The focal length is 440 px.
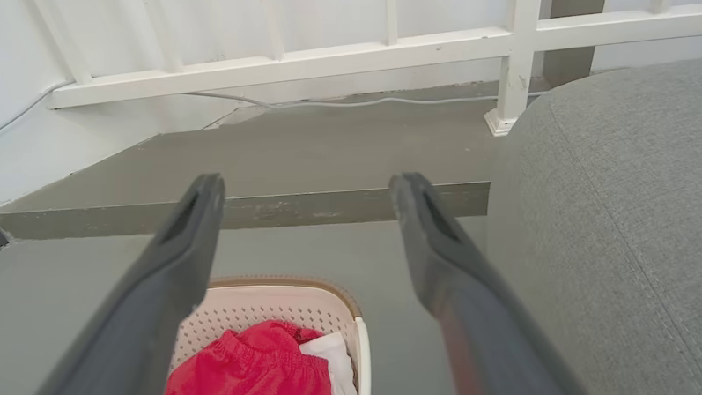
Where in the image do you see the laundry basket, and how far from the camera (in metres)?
(259, 302), 0.538 metres

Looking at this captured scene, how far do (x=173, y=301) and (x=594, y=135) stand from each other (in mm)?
373

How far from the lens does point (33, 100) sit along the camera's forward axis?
0.737m

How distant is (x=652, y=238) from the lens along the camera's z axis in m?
0.289

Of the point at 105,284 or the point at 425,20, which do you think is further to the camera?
the point at 425,20

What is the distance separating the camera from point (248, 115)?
0.966 metres

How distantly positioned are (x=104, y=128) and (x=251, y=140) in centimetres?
32.4

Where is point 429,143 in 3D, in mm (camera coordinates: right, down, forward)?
(142, -100, 806)

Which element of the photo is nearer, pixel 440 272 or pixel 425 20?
pixel 440 272

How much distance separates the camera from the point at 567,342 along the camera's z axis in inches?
12.59

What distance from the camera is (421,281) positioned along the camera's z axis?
93mm

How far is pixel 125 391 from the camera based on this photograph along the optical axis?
6.2 cm

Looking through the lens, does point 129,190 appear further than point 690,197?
Yes

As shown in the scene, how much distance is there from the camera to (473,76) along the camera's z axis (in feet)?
3.177

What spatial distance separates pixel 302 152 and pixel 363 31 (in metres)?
0.314

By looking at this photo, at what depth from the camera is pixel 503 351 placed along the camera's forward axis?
0.238ft

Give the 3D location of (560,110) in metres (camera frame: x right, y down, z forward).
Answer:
(0.190, -0.080, 0.412)

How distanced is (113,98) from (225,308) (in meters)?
0.486
